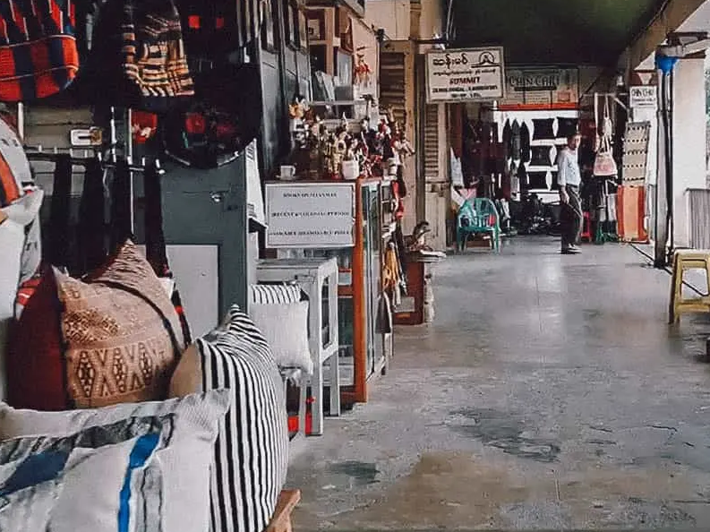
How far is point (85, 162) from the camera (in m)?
3.029
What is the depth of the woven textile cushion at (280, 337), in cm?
360.7
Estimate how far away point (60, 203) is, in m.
2.719
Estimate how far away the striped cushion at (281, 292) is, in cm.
404.3
